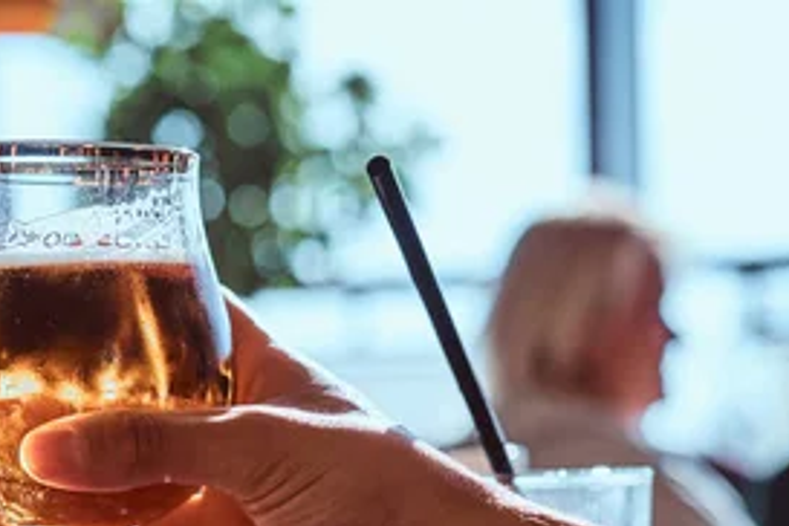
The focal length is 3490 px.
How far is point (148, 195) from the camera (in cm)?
87.2
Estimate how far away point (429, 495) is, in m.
0.835
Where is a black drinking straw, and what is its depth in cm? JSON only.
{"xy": [440, 313], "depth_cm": 92.4}
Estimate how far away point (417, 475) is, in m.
0.832
